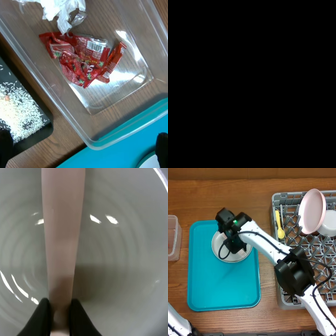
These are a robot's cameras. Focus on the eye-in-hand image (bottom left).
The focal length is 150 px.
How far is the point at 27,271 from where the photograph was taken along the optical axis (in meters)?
0.091

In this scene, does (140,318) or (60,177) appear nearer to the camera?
(60,177)

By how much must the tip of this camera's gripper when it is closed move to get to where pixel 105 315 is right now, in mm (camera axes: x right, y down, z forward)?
(29, 7, 9)

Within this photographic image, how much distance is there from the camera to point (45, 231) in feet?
0.262

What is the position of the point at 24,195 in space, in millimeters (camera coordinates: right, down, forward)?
(-33, -31, 79)

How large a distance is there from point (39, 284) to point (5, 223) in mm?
43

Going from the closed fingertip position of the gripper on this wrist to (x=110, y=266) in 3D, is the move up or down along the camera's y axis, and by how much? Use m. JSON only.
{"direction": "up", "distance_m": 0.026}

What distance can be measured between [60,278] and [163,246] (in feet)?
0.208

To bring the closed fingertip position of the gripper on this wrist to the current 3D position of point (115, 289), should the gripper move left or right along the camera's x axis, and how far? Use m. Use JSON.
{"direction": "right", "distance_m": 0.035}

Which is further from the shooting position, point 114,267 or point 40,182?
point 114,267

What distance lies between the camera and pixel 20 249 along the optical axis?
87mm

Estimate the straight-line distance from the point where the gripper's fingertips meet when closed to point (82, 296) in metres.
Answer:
0.016

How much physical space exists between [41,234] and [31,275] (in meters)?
0.027

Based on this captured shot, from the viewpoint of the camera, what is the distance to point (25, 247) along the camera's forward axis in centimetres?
8.7

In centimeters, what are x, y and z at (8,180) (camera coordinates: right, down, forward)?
(-4.1, -4.0, 7.7)

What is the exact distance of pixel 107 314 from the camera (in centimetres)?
10.3

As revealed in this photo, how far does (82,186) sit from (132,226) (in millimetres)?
37

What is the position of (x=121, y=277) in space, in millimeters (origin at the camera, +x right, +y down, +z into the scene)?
(23, 16, 100)

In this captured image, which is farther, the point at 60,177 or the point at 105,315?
the point at 105,315

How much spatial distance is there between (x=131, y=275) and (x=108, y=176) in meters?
0.060

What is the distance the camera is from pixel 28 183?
0.256 feet

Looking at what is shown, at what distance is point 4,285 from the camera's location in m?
0.090

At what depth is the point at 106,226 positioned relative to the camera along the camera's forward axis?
0.287 feet

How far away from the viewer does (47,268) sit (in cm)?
8.5
